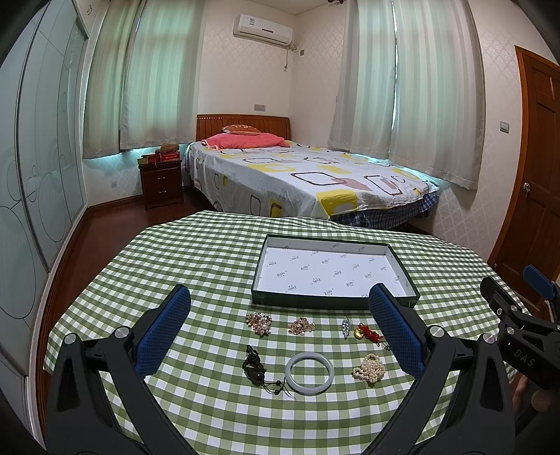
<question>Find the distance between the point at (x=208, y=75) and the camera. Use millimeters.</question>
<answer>That's 2044 millimeters.</answer>
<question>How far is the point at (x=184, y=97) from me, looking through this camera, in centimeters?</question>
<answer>It's 192.6 centimeters away.</answer>
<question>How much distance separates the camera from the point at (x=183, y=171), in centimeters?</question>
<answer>Around 229.6 centimeters.</answer>
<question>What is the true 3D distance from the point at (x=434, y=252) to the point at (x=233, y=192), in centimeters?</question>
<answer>Approximately 110.1 centimeters.</answer>
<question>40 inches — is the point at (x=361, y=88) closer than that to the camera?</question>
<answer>No.</answer>
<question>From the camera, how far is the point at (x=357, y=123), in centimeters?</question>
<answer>About 191.5 centimeters from the camera.</answer>
